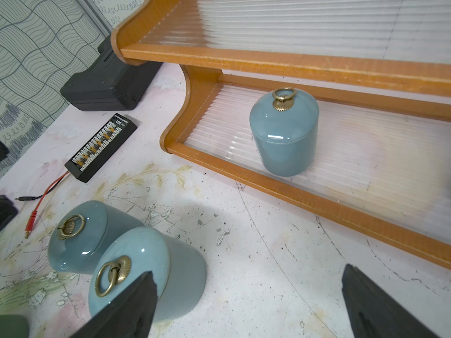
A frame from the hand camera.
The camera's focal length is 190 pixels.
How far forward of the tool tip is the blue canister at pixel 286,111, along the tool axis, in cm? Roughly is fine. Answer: 14 centimeters
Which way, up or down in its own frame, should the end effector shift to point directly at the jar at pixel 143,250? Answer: down
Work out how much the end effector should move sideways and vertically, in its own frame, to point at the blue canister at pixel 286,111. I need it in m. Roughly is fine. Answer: right 0.04 meters, up 0.05 meters
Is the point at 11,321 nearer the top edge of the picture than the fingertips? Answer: no
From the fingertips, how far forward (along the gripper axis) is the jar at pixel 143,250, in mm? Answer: 65 millimeters
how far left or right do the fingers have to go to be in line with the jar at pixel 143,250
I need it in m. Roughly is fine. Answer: left 0.10 meters
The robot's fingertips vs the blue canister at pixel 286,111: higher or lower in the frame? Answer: lower
